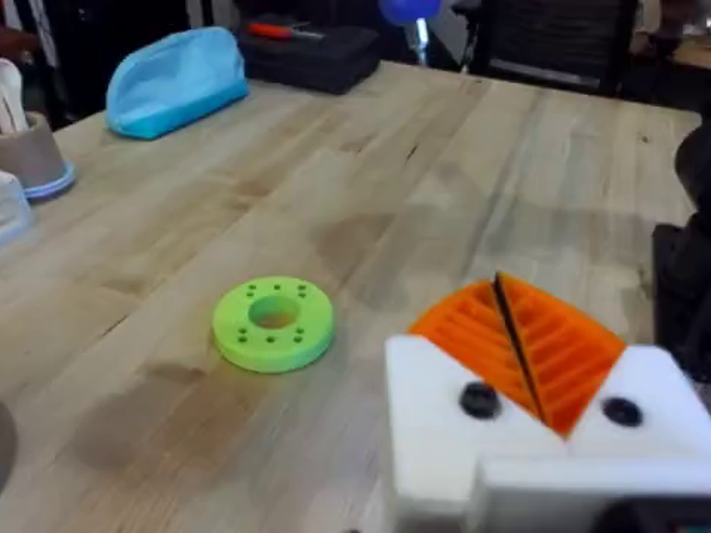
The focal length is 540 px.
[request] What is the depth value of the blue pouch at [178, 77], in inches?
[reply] 27.2 in.
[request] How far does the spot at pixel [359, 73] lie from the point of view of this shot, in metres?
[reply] 0.858 m.
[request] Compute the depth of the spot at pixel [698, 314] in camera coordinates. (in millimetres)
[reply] 382 mm.
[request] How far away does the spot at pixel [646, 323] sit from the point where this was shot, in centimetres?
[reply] 43.1 cm.
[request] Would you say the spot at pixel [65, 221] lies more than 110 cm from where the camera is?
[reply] No.
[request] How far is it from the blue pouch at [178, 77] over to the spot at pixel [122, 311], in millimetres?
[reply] 389 mm.
